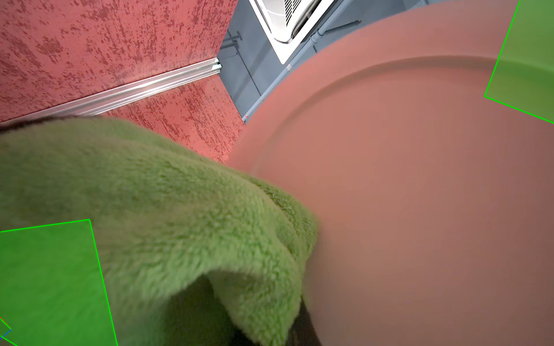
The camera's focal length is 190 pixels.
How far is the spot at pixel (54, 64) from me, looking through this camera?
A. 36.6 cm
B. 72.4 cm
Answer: A. 36.6 cm
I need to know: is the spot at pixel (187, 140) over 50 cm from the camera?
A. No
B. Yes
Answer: B. Yes
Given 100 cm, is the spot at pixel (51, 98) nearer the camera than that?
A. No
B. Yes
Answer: B. Yes
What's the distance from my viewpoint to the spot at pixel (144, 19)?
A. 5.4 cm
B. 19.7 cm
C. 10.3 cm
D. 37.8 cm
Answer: D. 37.8 cm
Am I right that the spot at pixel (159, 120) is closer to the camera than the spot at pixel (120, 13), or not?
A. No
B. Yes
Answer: A. No
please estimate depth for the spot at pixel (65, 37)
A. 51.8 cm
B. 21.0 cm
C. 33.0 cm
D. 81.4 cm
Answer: C. 33.0 cm
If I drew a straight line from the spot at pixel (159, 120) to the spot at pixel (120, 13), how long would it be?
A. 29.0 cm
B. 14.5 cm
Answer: A. 29.0 cm
